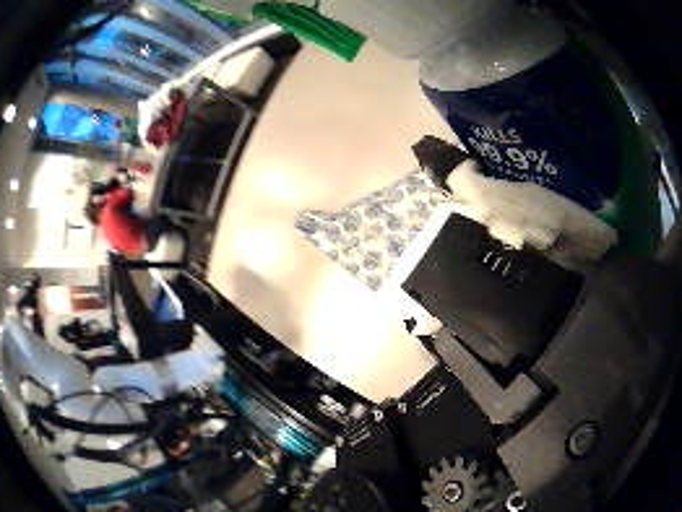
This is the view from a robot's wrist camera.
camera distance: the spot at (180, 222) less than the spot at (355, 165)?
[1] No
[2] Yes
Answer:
[1] No
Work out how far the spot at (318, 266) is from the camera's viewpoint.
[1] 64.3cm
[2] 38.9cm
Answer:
[2] 38.9cm
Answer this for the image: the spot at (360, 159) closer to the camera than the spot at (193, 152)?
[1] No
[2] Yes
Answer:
[2] Yes
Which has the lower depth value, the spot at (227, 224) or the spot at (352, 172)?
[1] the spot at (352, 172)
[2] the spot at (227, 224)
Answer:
[1] the spot at (352, 172)
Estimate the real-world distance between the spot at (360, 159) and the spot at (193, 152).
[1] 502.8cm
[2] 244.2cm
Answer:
[2] 244.2cm
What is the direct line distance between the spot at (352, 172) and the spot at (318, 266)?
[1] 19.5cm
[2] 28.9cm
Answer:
[1] 19.5cm
